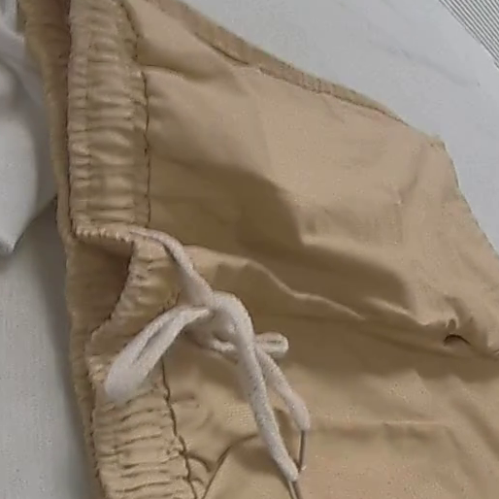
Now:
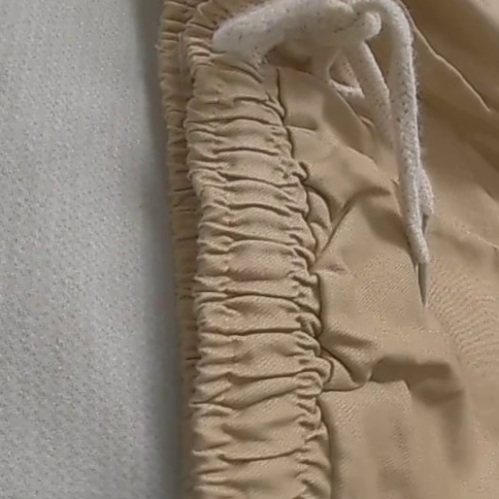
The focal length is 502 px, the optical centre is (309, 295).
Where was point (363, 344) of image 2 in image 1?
out of view
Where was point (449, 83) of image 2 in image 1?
[321, 307]
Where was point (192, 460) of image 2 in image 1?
out of view
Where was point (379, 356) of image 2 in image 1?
out of view
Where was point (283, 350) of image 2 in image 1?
out of view
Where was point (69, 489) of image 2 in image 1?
out of view
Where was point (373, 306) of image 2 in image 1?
out of view
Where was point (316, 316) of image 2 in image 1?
out of view
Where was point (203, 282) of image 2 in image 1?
out of view
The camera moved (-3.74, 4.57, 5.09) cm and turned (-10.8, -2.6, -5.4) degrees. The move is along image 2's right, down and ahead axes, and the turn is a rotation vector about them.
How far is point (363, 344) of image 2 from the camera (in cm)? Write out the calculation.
Match in image 1: out of view, so can't triangulate
Estimated depth: about 11.8 cm
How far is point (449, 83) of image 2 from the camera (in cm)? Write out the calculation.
Match in image 1: (321, 307)
Lens distortion: too large to triangulate
Estimated depth: about 18.5 cm
